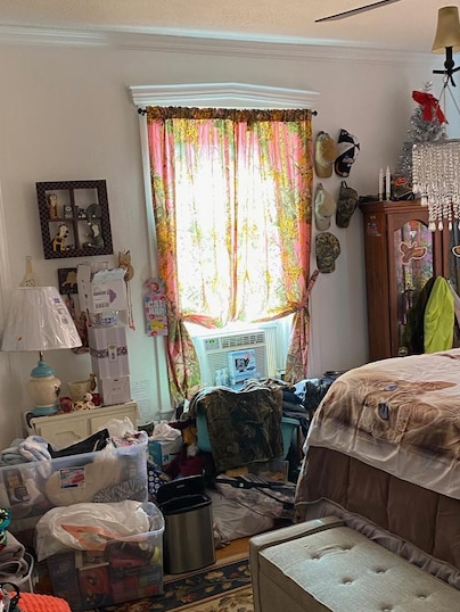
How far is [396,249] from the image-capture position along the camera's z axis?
4618 mm

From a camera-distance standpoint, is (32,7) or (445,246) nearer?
(32,7)

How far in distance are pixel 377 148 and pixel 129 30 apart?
1.87m

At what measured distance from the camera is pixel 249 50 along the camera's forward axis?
4.37 metres

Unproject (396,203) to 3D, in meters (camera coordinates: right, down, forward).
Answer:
(1.10, -0.68, 4.56)

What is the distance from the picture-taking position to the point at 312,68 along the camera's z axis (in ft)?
15.2

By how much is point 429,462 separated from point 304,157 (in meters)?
2.60

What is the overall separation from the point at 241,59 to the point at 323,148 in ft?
2.50

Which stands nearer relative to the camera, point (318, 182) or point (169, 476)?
point (169, 476)

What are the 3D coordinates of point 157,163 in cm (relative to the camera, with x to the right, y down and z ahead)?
(-42, -83, 416)

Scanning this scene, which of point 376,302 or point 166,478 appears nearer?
point 166,478

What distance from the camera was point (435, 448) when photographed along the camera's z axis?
2.50 meters

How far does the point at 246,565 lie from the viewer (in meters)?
3.22

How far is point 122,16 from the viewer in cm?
371

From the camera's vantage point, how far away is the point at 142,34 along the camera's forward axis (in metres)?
4.06

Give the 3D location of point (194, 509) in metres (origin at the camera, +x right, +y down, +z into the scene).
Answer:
(-0.17, 0.95, 3.19)

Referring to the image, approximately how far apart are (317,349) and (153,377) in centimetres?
118

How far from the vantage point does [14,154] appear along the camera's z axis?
386 cm

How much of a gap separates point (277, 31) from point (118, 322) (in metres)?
1.95

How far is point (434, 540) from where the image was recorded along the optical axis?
7.97ft

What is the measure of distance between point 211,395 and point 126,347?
56 cm
